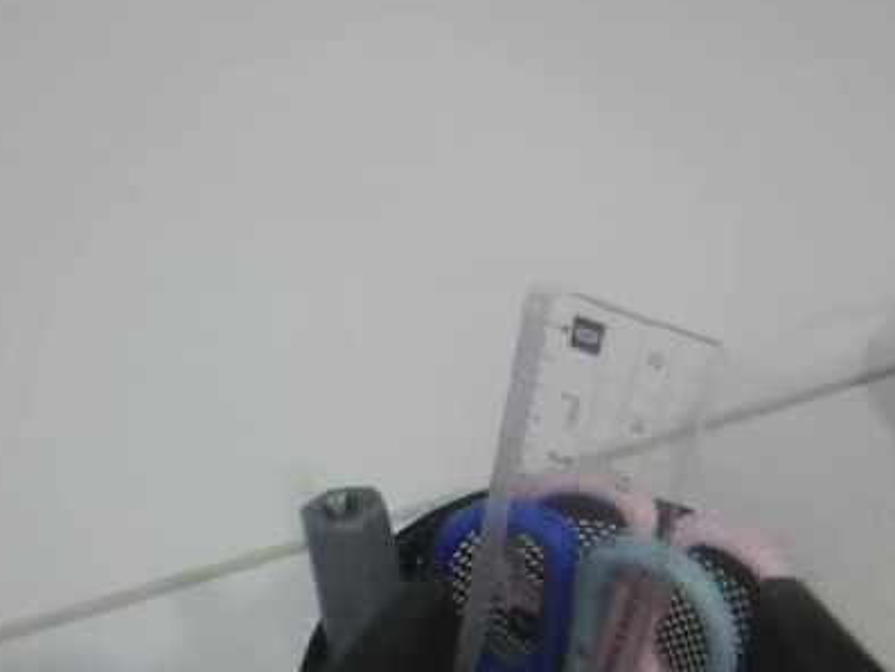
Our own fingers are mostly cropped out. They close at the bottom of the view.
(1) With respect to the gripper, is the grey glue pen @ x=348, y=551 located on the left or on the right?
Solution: left
